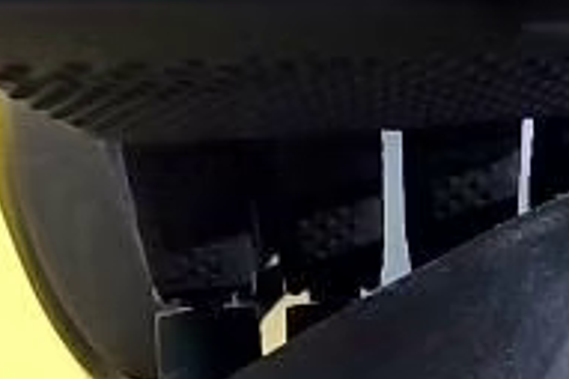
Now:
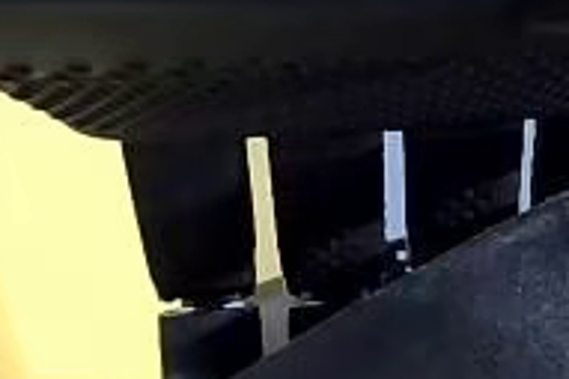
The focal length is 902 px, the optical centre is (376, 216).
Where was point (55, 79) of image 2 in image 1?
on the gripper
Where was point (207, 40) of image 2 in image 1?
on the gripper
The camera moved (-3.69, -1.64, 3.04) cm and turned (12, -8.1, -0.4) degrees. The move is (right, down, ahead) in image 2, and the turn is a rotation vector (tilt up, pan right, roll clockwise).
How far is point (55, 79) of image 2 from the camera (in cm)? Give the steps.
Match in image 1: it moves with the camera, so can't triangulate
Estimated depth ≈ 7.8 cm
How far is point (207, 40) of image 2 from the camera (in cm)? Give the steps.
Match in image 1: it moves with the camera, so can't triangulate
Estimated depth ≈ 7.3 cm
